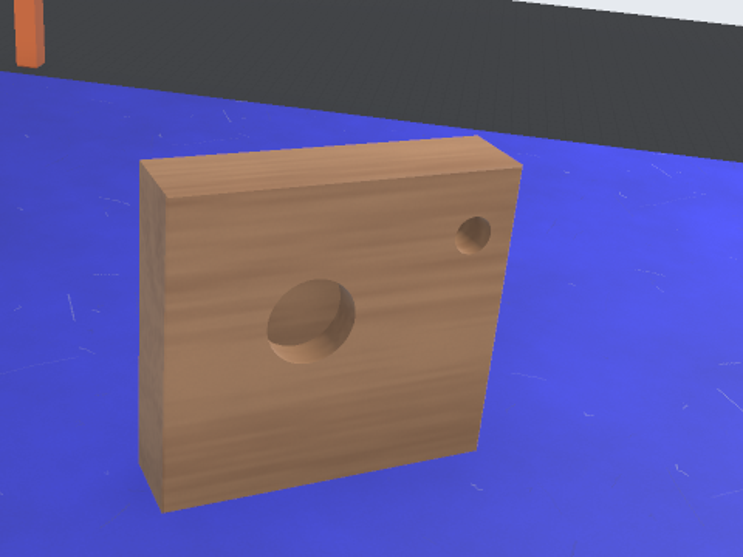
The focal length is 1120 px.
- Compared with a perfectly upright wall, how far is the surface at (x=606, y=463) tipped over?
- 90 degrees
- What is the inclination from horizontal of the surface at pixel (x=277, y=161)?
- 0 degrees
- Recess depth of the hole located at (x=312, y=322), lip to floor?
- 10 millimetres
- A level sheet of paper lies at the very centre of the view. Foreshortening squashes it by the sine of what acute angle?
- 26 degrees
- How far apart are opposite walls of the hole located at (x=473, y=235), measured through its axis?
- 11 millimetres
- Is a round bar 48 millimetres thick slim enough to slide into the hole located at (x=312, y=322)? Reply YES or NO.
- NO
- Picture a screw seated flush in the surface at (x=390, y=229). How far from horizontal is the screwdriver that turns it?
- 0 degrees
